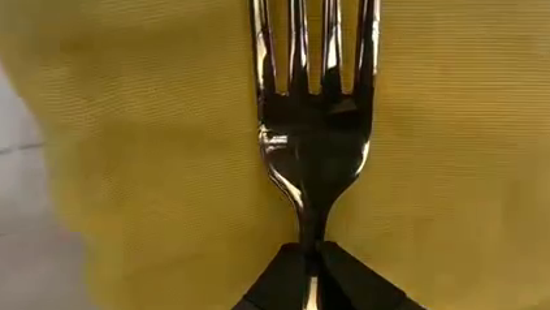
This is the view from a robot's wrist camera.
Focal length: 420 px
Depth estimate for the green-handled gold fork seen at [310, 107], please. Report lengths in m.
approximately 0.094m
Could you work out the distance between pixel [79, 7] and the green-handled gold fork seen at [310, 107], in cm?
approximately 5.2cm
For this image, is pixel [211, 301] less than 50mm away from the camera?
no
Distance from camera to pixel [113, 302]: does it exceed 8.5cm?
yes
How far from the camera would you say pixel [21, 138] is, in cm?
approximately 10.1cm
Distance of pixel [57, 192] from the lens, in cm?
approximately 9.9cm
